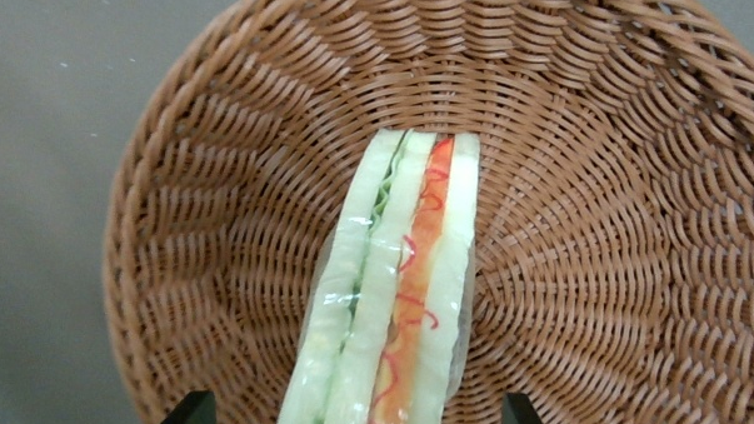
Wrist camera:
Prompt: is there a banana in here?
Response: no, there's no banana in view.

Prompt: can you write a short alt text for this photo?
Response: a plastic-wrapped sandwich in a brown wicker basket, seen from above.

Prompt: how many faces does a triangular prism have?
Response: five faces

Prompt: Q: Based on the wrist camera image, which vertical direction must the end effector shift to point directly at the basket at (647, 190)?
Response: up

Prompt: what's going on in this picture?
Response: a wrapped sandwich with green and orange-red filling is lying in a round brown woven basket on a grey surface, with dark gripper tips at the bottom edge.

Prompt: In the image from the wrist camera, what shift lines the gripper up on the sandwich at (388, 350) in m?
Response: right 0.009, up 0.021

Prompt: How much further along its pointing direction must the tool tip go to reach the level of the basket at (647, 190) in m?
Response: 0.074

